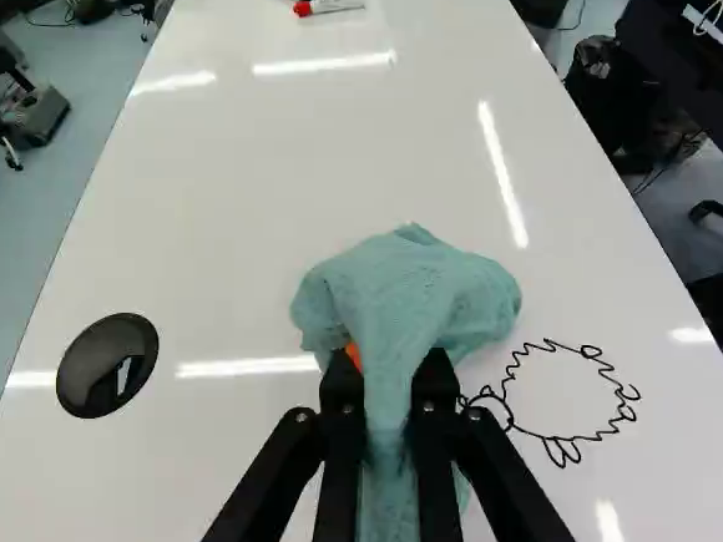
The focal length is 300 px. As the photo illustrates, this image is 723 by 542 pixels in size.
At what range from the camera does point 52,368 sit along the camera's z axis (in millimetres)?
256

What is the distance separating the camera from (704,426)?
0.180m

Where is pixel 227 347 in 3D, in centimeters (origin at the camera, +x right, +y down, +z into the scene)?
(-11.1, 6.4, 25.4)

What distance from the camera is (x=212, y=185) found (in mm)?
347

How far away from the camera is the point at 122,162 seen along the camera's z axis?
378 mm

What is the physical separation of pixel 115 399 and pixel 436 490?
26.7 cm

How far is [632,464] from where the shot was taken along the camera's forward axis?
0.580ft

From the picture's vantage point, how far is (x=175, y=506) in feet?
0.662

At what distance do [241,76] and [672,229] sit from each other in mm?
1561

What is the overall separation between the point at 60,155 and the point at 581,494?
97.12 inches

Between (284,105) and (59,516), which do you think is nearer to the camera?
(59,516)

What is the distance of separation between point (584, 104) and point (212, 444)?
1.493 metres

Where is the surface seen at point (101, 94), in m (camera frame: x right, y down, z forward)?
(-1.587, -1.081, 1.982)

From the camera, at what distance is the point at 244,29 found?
514mm

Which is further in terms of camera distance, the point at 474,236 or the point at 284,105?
the point at 284,105

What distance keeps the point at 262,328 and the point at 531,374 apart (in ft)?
0.728

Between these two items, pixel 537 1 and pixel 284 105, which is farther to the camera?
pixel 537 1

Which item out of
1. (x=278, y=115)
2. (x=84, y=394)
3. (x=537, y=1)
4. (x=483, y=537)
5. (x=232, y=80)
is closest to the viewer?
(x=483, y=537)

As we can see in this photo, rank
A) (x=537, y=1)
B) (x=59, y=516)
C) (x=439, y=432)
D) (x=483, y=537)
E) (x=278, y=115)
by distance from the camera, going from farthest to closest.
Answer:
1. (x=537, y=1)
2. (x=278, y=115)
3. (x=59, y=516)
4. (x=483, y=537)
5. (x=439, y=432)

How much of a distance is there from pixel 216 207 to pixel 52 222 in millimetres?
1724

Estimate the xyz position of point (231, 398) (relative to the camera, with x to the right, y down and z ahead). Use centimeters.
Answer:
(-10.0, 9.9, 23.4)

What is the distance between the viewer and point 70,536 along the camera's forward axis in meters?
0.197

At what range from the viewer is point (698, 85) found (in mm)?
538
